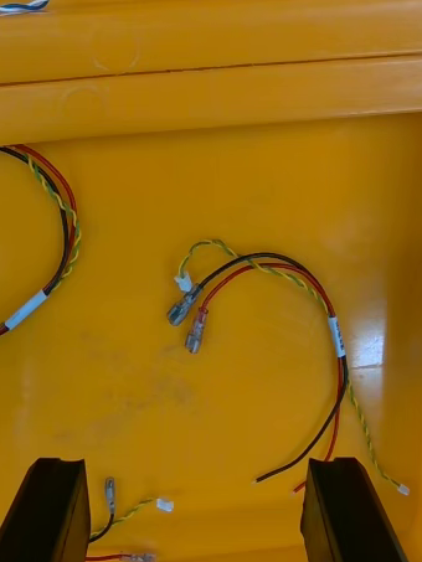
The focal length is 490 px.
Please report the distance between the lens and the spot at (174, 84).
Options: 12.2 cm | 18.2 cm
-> 12.2 cm
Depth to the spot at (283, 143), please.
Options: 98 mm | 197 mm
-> 197 mm
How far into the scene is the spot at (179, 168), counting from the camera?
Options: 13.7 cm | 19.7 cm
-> 19.7 cm
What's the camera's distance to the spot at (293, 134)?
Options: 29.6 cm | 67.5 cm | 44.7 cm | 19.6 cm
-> 19.6 cm
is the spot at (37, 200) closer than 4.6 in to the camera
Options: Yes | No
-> No
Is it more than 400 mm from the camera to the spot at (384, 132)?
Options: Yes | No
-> No
